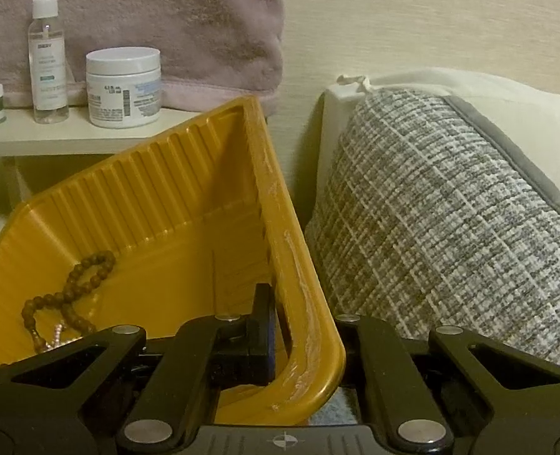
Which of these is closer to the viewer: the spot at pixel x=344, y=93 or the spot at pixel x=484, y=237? the spot at pixel x=484, y=237
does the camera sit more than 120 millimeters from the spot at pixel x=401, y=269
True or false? true
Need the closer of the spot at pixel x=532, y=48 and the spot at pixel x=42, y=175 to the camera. the spot at pixel x=42, y=175
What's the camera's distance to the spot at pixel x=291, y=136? roughly 490 millimeters
